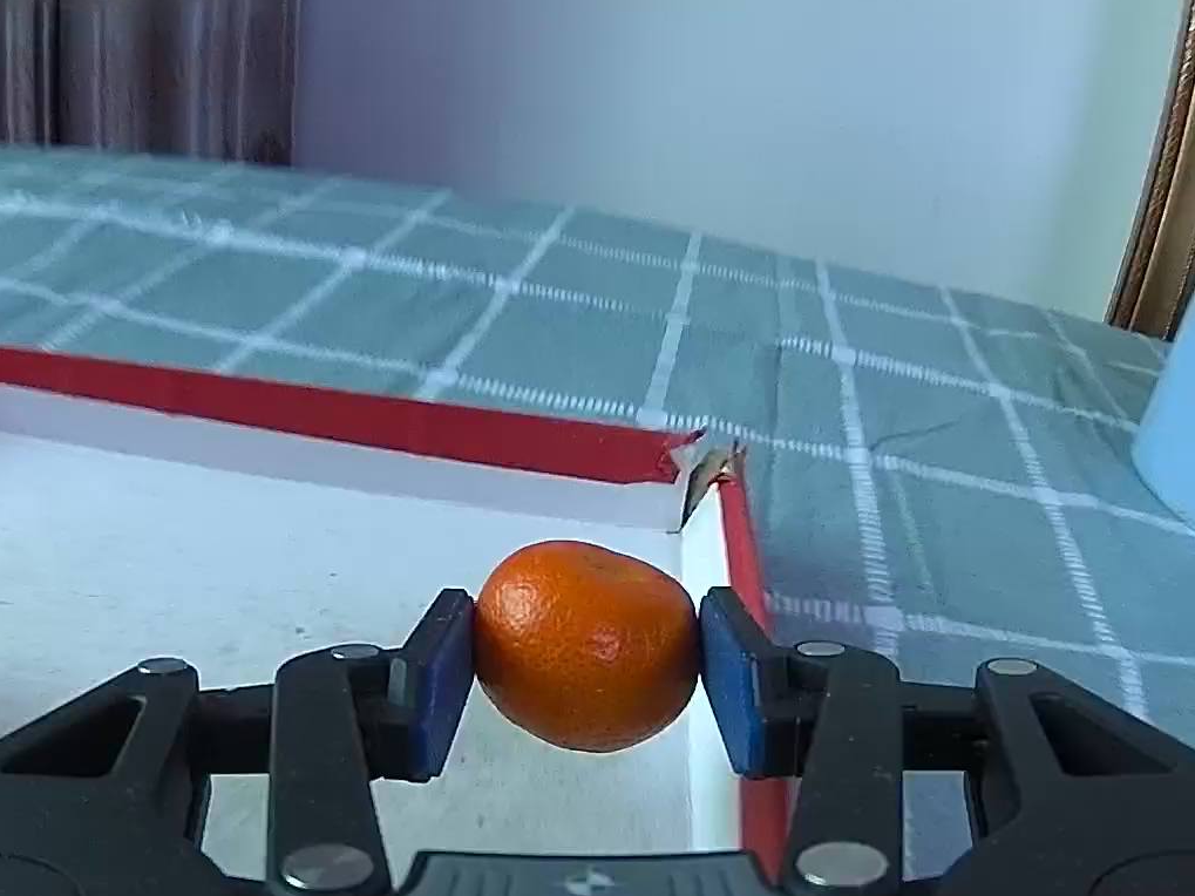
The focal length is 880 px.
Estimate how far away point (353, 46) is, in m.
1.221
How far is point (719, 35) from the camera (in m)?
1.004
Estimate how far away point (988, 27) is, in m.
0.861
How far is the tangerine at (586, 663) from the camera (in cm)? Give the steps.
True size ≈ 3.2 cm
Opposite edges: (586, 543), (586, 751)
Size in pixels = 751 - 543 = 208 px
Distance = focal length × true size / size in pixels = 880 × 3.2 / 208 = 13.5 cm
